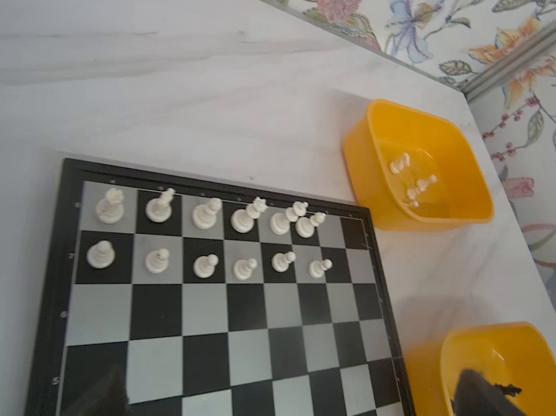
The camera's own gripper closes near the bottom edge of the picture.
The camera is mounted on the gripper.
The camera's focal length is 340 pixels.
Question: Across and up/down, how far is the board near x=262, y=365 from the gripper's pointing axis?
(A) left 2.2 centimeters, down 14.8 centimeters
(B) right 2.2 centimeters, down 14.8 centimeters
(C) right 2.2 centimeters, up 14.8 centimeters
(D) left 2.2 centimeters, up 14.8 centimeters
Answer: A

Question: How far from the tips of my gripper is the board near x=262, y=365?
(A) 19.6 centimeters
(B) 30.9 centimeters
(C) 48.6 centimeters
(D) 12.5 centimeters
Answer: A

